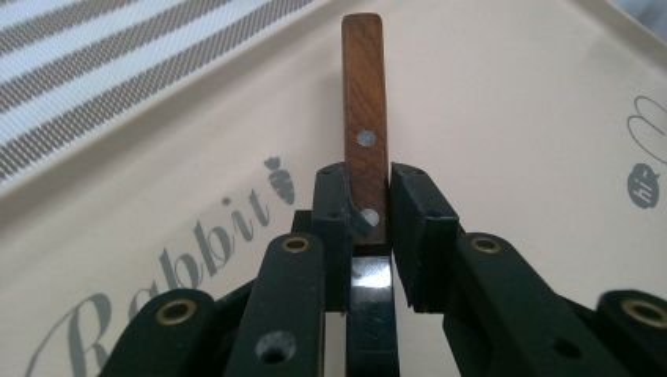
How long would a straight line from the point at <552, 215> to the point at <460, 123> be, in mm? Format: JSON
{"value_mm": 61}
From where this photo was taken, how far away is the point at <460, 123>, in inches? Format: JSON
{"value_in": 6.5}
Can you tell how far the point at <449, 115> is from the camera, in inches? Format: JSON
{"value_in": 6.6}
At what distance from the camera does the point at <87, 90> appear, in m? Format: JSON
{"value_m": 0.130}
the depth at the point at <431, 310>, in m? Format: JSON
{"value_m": 0.081}
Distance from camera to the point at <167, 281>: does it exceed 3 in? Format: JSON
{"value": true}
